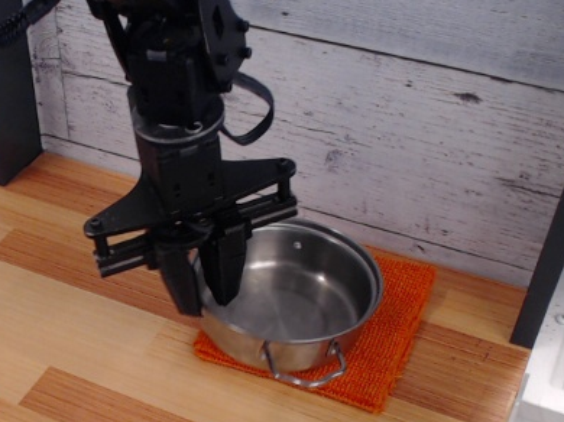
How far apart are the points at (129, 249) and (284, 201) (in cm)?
7.8
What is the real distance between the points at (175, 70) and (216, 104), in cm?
3.2
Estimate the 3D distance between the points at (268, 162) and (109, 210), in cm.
7.8
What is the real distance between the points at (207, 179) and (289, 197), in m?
0.052
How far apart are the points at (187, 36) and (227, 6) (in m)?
0.020
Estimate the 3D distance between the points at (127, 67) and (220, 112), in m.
0.043
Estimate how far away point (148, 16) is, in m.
0.364
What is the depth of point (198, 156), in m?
0.380
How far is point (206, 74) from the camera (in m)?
0.356
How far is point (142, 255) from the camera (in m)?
0.415
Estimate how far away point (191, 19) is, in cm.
35.6
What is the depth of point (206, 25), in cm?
33.0
